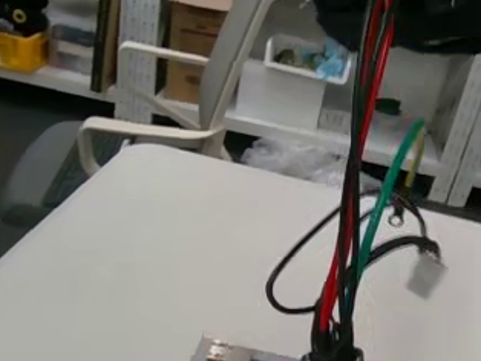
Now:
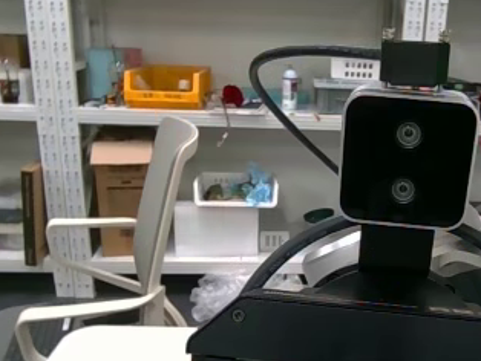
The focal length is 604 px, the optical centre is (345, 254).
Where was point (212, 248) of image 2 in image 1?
[272, 113]
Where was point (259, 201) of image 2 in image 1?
[329, 74]
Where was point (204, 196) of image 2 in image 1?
[275, 58]
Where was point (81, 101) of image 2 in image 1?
out of view
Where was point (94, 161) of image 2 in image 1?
out of view
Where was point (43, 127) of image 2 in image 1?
out of view
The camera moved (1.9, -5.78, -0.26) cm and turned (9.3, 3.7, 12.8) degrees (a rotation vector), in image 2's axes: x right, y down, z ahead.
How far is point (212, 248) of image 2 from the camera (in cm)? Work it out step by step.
Match in image 1: (272, 113)
Lens distortion: small
With the camera's turn undone = (272, 113) rotated by (-9.3, -3.7, -12.8) degrees = (216, 235)
Disparity in y = 235 - 248 = -13 px
Pixels from centre = 235 - 254 = -19 px
Depth = (focal length × move down - pixels from centre × move ahead) / disparity = (604 × (-5.78) - (-19) × (-0.26)) / (-13) = (-3491.12 - 4.94) / (-13) = -3496.06 / (-13) = 268.9 cm
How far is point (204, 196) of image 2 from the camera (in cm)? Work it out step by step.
Match in image 1: (275, 58)
Lens distortion: small
With the camera's turn undone = (275, 58) rotated by (-9.3, -3.7, -12.8) degrees = (208, 183)
Disparity in y = 183 - 196 = -13 px
Pixels from centre = 183 - 254 = -71 px
Depth = (focal length × move down - pixels from centre × move ahead) / disparity = (604 × (-5.78) - (-71) × (-0.26)) / (-13) = (-3491.12 - 18.46) / (-13) = -3509.58 / (-13) = 270.0 cm
